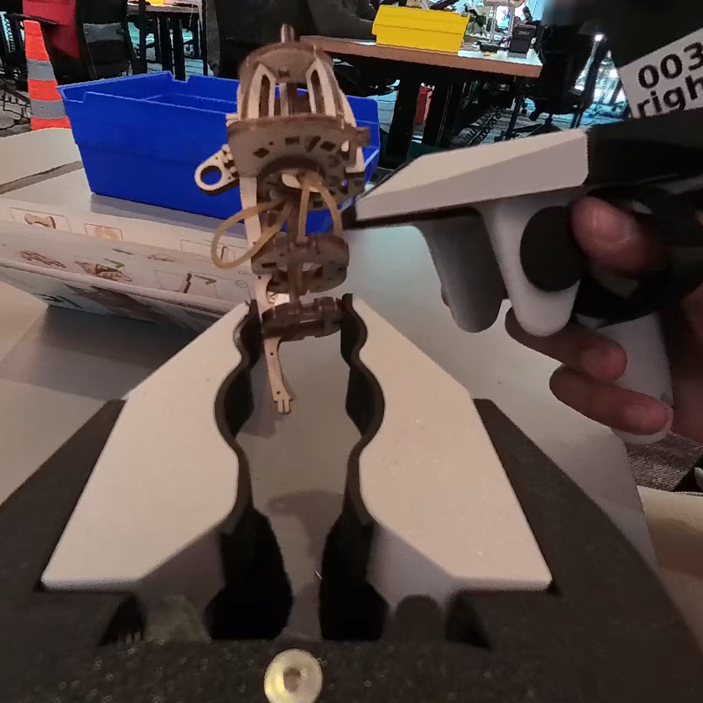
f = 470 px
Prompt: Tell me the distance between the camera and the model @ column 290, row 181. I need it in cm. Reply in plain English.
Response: The model @ column 290, row 181 has a depth from the camera of 13.4 cm.

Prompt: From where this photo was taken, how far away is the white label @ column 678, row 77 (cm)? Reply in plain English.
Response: Relative to the camera, the white label @ column 678, row 77 sits at a depth of 20.0 cm.

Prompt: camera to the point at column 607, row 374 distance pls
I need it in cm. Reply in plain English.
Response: The point at column 607, row 374 has a depth from the camera of 18.6 cm.

